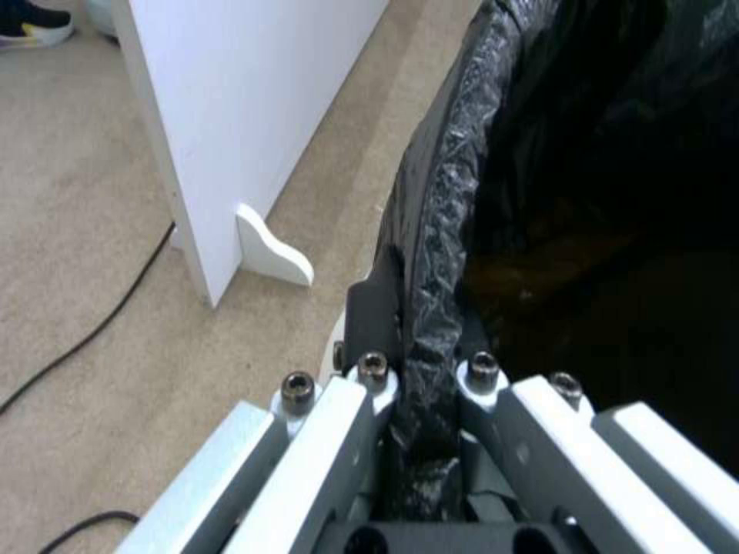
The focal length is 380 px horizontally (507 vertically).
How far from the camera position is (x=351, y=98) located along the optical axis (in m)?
1.109

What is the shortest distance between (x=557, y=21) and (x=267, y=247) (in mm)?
605

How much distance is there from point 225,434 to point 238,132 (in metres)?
0.615

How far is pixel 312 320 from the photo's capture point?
683mm

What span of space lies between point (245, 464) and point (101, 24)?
1.480 m

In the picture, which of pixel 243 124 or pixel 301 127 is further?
pixel 301 127

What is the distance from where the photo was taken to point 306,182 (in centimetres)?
88.6

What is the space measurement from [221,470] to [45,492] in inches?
24.76

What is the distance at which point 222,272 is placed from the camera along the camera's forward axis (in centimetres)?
65.5

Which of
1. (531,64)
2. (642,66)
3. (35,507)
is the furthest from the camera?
(35,507)

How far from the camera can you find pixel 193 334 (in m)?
0.651

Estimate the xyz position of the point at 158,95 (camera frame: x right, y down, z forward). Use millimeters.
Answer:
(-247, -161, 442)

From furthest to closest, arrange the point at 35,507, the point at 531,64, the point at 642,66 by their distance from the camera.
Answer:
the point at 35,507, the point at 642,66, the point at 531,64

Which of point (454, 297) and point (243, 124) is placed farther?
point (243, 124)

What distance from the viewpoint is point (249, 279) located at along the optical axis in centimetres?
72.2

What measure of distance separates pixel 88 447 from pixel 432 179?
642 millimetres

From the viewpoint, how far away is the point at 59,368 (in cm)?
60.2

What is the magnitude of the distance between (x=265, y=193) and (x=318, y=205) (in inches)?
5.14

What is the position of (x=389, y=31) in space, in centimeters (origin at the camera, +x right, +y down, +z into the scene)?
(7.8, -68.2, 138.8)

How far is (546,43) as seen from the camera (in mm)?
142

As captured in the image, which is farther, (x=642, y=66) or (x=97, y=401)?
(x=97, y=401)

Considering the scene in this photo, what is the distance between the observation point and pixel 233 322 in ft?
2.196

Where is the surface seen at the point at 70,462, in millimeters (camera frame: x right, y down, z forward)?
(-421, 197, 528)
